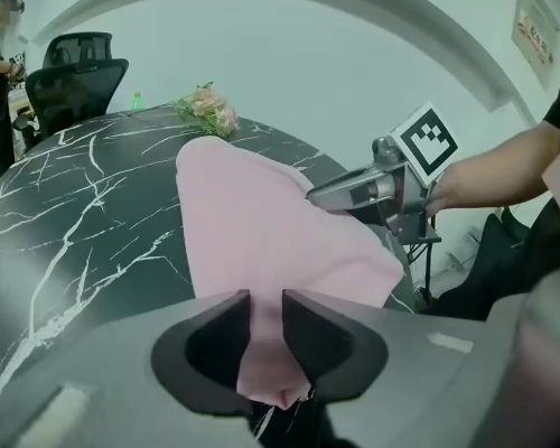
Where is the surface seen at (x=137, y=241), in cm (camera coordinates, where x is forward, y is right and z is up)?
(12.9, -13.5, -2.0)

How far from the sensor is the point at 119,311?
88mm

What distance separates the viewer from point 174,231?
15.3 cm

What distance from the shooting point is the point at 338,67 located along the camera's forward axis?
1.853 feet

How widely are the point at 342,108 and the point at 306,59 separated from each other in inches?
11.10

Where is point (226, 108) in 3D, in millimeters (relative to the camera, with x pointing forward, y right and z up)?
(339, -124, 279)

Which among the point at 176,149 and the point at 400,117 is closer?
the point at 176,149

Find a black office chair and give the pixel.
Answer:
[74,78]

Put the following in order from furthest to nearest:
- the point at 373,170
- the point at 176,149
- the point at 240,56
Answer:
the point at 240,56, the point at 176,149, the point at 373,170

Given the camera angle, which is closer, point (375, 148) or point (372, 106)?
point (375, 148)

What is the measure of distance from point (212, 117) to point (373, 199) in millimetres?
370

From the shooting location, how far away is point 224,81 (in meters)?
0.671

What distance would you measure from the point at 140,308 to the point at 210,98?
0.426 m

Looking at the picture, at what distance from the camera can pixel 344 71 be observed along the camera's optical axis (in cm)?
57.0

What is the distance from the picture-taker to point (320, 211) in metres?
0.211

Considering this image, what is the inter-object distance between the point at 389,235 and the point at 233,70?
0.963 meters

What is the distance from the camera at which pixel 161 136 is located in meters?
0.279

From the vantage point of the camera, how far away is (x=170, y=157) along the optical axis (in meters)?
0.237
